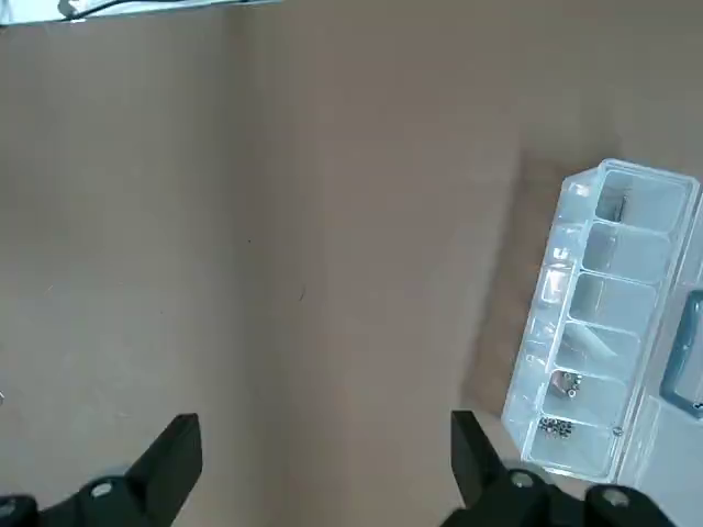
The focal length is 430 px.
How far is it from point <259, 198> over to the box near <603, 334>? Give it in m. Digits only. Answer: 0.45
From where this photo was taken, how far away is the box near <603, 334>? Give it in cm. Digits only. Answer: 49
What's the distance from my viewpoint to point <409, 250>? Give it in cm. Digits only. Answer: 56
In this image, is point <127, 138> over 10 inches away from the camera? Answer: Yes.
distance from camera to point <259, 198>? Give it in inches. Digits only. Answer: 22
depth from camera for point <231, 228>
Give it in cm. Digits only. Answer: 56
